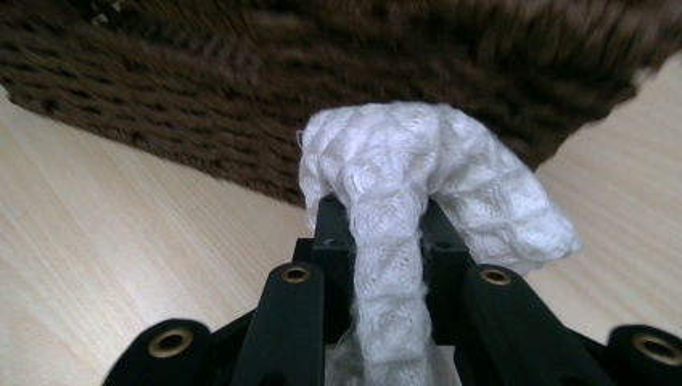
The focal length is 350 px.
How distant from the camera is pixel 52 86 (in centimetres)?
17.1

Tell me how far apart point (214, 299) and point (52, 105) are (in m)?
0.140

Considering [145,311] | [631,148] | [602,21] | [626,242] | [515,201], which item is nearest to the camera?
[602,21]

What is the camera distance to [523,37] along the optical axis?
6.7cm

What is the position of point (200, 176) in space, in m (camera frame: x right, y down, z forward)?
(-0.074, -0.009, 0.185)

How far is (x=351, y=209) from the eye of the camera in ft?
0.273

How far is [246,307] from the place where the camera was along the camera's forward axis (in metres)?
0.151

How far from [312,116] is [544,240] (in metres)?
0.067

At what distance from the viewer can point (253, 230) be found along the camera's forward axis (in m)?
0.170

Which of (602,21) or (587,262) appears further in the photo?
(587,262)

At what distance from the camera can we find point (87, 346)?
14.1 cm

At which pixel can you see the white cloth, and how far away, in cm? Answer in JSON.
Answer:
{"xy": [386, 242], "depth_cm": 7.6}

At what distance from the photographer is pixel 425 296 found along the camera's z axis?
0.076 m

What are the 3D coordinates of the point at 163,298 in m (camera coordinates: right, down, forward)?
(-0.078, 0.046, 0.152)

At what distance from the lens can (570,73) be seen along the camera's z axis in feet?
0.230

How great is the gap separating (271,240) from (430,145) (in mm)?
110

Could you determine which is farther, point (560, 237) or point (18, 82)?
point (18, 82)
